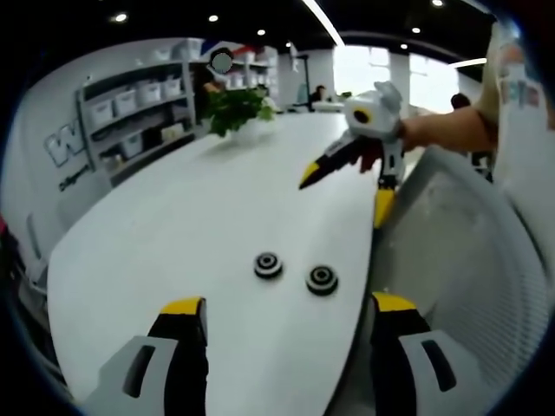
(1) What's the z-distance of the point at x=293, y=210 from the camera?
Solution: 389mm
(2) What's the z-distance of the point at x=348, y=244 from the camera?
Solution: 296mm
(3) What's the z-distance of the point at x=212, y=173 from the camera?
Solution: 600mm
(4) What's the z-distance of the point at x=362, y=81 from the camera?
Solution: 3570mm
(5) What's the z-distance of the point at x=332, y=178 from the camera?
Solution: 489mm
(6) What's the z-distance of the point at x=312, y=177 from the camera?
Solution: 250mm
